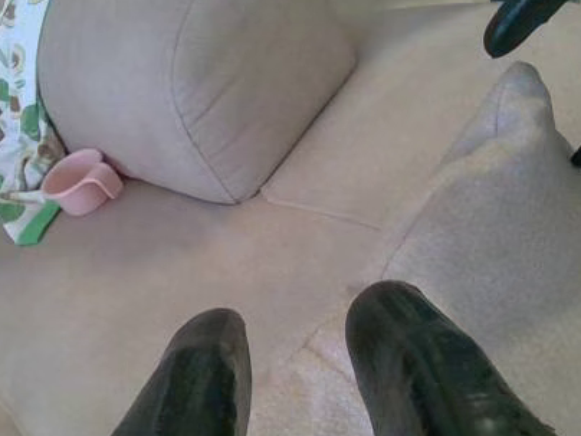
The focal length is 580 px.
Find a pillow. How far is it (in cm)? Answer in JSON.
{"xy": [194, 43], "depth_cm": 44.4}
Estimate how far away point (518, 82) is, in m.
0.248
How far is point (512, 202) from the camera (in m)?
0.227
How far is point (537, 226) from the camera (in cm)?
23.3
